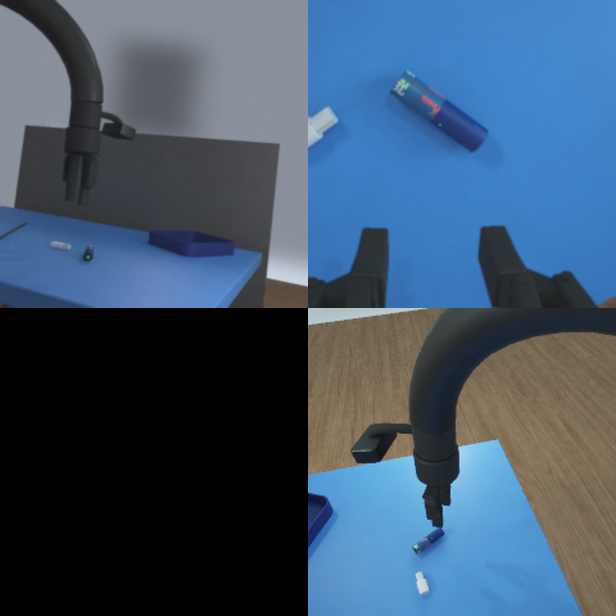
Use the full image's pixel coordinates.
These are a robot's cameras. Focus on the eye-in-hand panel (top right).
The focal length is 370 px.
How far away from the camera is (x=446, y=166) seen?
0.832ft

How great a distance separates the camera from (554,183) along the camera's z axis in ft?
0.874

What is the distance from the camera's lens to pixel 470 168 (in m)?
0.256

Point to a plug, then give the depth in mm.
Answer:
(308, 131), 225 mm

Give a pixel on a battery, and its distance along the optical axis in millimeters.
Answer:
(439, 112), 224 millimeters

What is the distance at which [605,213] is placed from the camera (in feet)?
0.916

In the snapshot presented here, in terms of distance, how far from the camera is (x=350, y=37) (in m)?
0.222

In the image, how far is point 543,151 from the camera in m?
0.258

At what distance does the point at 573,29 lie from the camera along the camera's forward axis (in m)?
0.237
